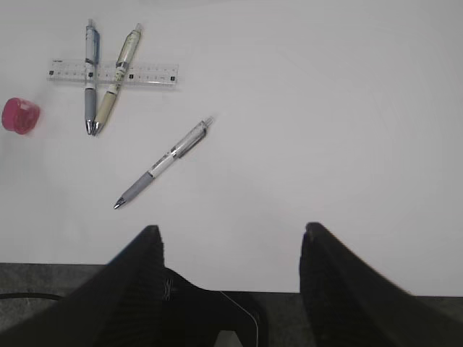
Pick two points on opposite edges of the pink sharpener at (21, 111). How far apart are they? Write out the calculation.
True size ≈ 3.8 cm
Edges: (15, 130), (25, 100)
Size in pixels = √((25 - 15)² + (130 - 100)²) = 32 px
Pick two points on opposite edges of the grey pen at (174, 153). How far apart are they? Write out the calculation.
True size ≈ 14.8 cm
Edges: (115, 208), (212, 119)
Size in pixels = √((212 - 115)² + (208 - 119)²) = 132 px
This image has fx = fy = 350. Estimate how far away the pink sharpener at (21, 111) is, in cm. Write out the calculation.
Distance from the camera = focal length · true size / size in pixels = 350 · 3.8 / 32 = 41.6 cm
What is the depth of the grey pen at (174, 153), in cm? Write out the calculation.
Distance from the camera = focal length · true size / size in pixels = 350 · 14.8 / 132 = 39.2 cm
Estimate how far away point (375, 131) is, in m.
0.389
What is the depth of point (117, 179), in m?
0.408
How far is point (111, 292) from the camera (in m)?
0.078
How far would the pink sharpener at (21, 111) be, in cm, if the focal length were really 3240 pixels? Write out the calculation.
Distance from the camera = focal length · true size / size in pixels = 3240 · 3.8 / 32 = 384.8 cm
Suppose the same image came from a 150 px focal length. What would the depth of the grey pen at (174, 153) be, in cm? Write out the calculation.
Distance from the camera = focal length · true size / size in pixels = 150 · 14.8 / 132 = 16.8 cm
